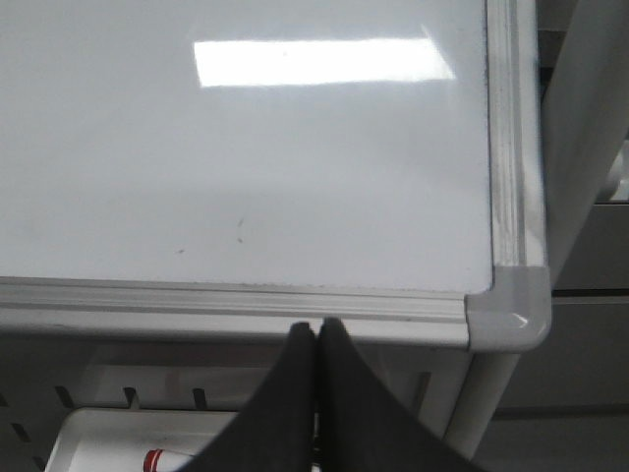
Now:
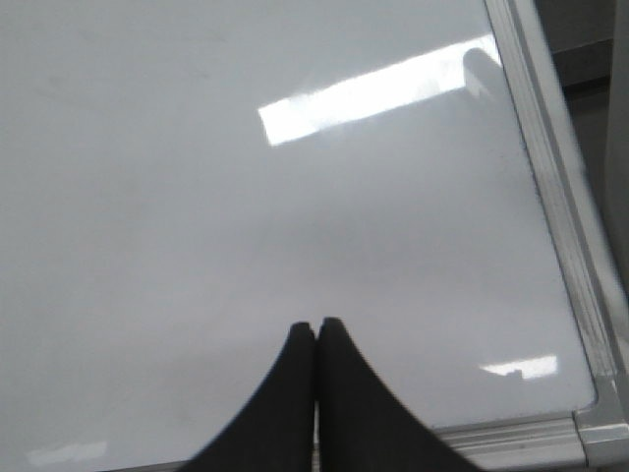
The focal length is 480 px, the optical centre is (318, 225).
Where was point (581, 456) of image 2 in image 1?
[464, 338]
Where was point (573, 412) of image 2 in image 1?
[466, 295]
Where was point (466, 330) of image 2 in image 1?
[379, 198]
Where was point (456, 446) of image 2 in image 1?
[340, 309]
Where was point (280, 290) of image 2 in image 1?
[183, 113]
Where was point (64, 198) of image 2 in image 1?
out of view
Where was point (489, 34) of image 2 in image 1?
out of view
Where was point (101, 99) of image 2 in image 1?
out of view
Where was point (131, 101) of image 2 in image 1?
out of view
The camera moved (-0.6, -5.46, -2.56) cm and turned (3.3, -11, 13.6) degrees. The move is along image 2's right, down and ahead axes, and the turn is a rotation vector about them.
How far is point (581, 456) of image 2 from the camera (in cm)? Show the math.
Same point in image 1: (464, 338)
Lens distortion: small
Without the rotation = (464, 338) rotated by (-3.3, 11, -13.6) degrees = (604, 326)
Shift in y = 326 - 456 = -130 px
Pixels from centre = 326 - 225 = 101 px
Depth = (focal length * move down - pixels from centre * move ahead) / shift = (480 * (-5.46) - 101 * (-2.56)) / (-130) = (-2620.8 - (-258.56)) / (-130) = -2362.24 / (-130) = 18.2 cm
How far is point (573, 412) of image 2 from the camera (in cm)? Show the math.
Same point in image 1: (466, 295)
Lens distortion: small
Without the rotation = (466, 295) rotated by (-3.3, 11, -13.6) degrees = (593, 279)
Shift in y = 279 - 412 = -133 px
Pixels from centre = 279 - 225 = 54 px
Depth = (focal length * move down - pixels from centre * move ahead) / shift = (480 * (-5.46) - 54 * (-2.56)) / (-133) = (-2620.8 - (-138.24)) / (-133) = -2482.56 / (-133) = 18.7 cm
